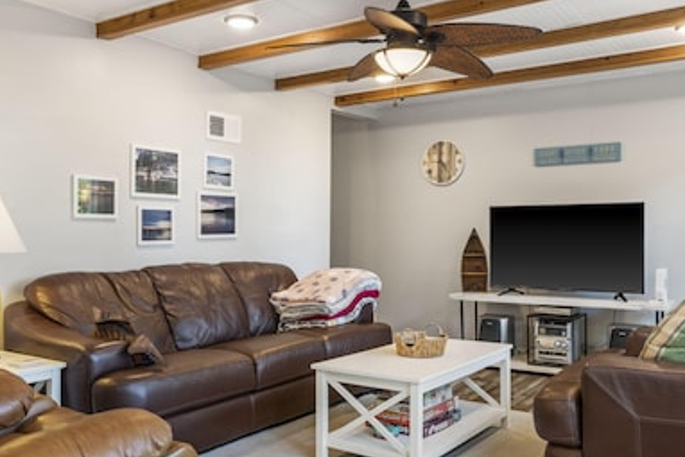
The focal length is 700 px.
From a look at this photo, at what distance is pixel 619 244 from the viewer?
573 centimetres

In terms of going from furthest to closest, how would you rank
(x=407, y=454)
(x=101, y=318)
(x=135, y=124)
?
(x=135, y=124)
(x=101, y=318)
(x=407, y=454)

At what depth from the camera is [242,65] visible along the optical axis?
17.8 ft

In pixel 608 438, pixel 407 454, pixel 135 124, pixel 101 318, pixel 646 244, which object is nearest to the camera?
pixel 608 438

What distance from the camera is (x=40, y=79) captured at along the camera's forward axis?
4.09 metres

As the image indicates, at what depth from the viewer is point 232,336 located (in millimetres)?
4605

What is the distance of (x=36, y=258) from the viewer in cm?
409

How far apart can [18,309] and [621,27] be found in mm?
3920

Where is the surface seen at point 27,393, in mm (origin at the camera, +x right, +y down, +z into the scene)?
(-1138, 596, 2504)

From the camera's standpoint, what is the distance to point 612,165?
6083 mm

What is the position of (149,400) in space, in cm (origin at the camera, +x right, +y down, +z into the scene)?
(-90, 80, 325)

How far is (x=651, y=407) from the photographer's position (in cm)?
260

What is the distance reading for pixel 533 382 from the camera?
17.7 feet

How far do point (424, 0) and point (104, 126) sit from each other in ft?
7.01

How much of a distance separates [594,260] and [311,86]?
8.98 ft

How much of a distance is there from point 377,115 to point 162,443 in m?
5.82

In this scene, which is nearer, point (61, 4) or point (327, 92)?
point (61, 4)

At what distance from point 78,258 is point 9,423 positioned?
2.08m

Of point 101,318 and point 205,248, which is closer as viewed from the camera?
point 101,318

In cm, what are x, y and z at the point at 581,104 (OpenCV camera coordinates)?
(210, -109, 624)

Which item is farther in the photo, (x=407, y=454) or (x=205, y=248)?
(x=205, y=248)

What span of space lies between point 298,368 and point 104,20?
2.46 metres

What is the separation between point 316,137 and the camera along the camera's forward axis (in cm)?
644
